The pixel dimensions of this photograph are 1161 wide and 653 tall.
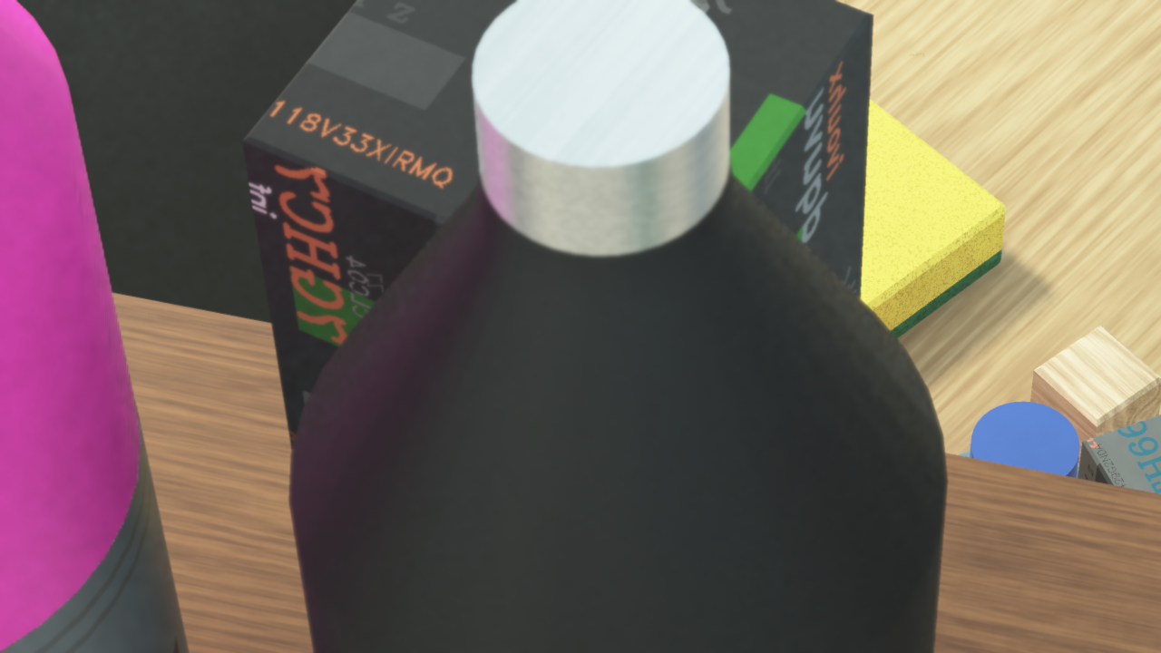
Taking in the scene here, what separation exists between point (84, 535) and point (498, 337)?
0.144 meters

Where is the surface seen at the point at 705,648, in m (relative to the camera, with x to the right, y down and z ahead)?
(0.016, 0.040, 0.450)

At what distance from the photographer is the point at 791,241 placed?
0.458m

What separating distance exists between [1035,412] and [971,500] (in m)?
0.245

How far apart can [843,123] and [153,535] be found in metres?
0.132

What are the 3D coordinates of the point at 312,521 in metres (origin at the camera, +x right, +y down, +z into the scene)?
(-0.035, 0.026, 0.472)

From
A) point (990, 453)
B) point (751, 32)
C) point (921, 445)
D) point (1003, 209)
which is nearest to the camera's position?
point (921, 445)

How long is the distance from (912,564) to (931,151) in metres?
0.756

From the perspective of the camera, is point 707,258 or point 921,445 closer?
point 707,258

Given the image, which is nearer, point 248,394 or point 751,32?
point 751,32

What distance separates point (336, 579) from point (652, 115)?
86 mm

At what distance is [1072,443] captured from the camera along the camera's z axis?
99.6cm

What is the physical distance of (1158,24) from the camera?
1286mm

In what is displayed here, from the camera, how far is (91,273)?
538mm

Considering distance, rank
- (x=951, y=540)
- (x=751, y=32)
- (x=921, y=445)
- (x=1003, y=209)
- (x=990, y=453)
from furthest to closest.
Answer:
(x=1003, y=209)
(x=990, y=453)
(x=951, y=540)
(x=751, y=32)
(x=921, y=445)

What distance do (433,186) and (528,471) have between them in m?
0.123

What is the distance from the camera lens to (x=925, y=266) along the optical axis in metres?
1.184

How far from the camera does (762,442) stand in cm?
44.4

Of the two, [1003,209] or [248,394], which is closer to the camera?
[248,394]

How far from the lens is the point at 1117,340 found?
116.1 cm

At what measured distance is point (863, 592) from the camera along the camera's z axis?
1.510 ft

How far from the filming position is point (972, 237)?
1193 millimetres

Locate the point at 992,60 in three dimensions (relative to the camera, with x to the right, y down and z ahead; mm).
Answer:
(146, -94, 1278)
